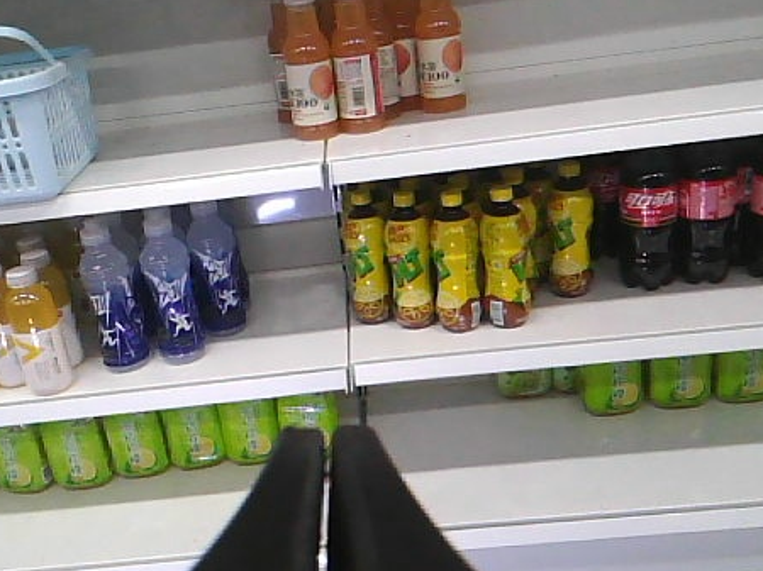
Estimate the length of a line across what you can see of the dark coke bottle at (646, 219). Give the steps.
Physical span ≈ 7.4 cm
Edges: (621, 219), (675, 219)
Span in the image = 675 - 621 = 54 px
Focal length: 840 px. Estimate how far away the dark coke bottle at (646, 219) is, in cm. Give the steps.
Distance from the camera = focal length * physical span / span in the image = 840 * 7.4 / 54 = 115.1 cm
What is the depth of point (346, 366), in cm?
118.3
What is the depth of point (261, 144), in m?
1.173
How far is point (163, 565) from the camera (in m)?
1.238
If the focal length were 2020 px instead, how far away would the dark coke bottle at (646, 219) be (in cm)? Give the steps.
Distance from the camera = focal length * physical span / span in the image = 2020 * 7.4 / 54 = 276.8 cm
